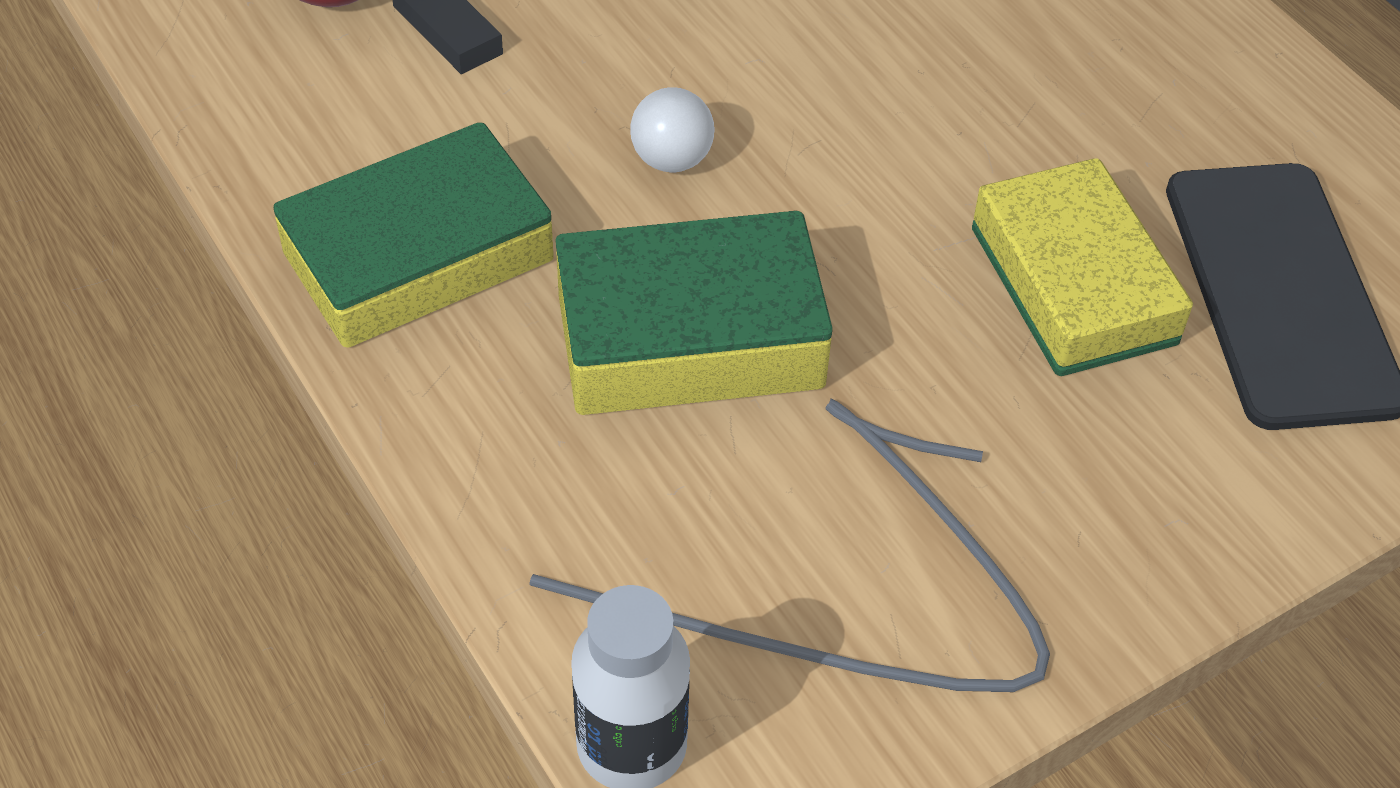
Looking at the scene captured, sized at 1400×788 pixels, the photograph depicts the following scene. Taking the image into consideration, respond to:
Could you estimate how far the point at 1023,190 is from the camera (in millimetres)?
894

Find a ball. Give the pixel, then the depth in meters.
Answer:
(672, 129), 0.906 meters

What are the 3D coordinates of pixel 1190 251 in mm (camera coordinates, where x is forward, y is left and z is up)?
(905, -227, 66)

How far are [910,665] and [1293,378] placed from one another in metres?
0.226

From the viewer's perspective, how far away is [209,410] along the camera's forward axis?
1.856m

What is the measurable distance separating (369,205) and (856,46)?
272 mm

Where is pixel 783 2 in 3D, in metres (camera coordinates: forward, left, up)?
(1.013, -0.043, 0.203)

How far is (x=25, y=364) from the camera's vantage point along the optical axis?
6.185 ft

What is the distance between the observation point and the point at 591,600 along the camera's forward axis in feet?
2.578

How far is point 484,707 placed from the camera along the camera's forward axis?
167.0cm

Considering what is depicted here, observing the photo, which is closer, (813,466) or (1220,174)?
(813,466)

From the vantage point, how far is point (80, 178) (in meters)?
2.036

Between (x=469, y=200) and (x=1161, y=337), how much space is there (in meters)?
0.315

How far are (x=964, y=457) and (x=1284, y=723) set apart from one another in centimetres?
96.3

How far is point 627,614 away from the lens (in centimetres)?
68.3

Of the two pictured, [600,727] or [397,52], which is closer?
[600,727]

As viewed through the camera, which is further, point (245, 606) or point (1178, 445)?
point (245, 606)

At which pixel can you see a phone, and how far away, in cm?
(1285, 297), 88.6 cm

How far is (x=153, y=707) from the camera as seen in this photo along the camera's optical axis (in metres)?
1.663
